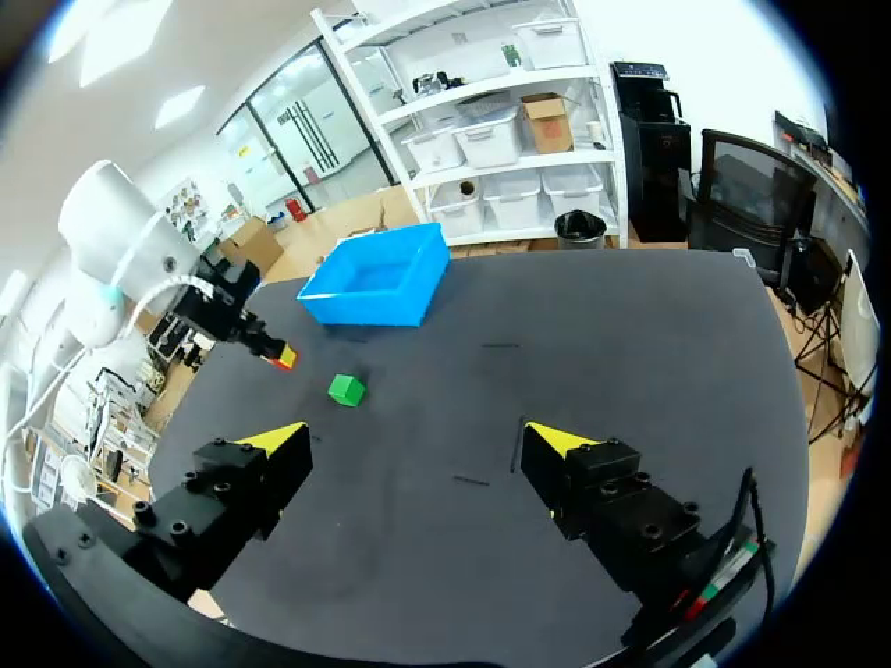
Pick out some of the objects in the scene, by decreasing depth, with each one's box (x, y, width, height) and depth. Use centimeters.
1. cardboard box: [217, 217, 67, 60], 293.3 cm
2. clear plastic storage box: [430, 180, 54, 58], 153.5 cm
3. clear plastic storage box: [484, 170, 58, 60], 134.6 cm
4. clear plastic storage box: [401, 118, 64, 55], 129.8 cm
5. black trash can: [554, 210, 53, 40], 126.1 cm
6. clear plastic storage box: [543, 164, 60, 54], 119.7 cm
7. clear plastic storage box: [452, 106, 70, 62], 108.6 cm
8. cardboard box: [522, 93, 52, 61], 91.9 cm
9. blue plastic bin: [297, 224, 153, 103], 52.9 cm
10. green cube: [329, 374, 37, 34], 34.8 cm

